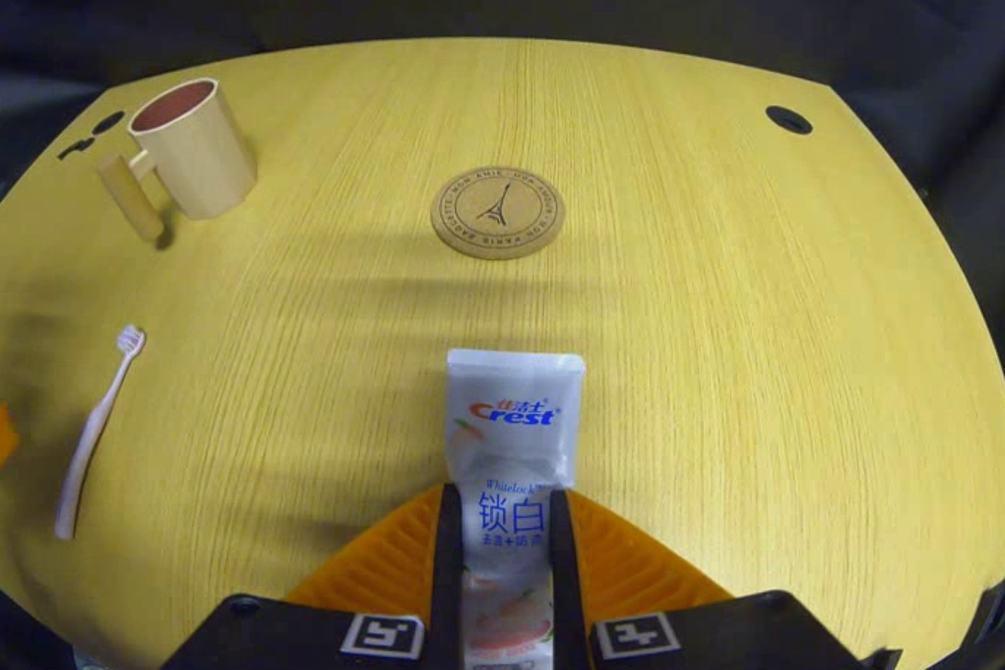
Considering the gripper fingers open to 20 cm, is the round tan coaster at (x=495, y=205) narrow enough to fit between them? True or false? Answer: True.
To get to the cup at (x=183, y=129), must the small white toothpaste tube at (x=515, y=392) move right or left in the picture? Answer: Left.
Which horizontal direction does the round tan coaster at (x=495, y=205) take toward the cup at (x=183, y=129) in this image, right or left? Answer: Left.
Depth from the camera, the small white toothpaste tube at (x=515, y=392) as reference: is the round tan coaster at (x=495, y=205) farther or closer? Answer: Farther.
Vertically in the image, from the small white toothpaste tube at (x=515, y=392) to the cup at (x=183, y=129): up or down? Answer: Up.
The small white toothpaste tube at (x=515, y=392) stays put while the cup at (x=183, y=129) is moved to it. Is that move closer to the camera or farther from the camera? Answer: Closer.
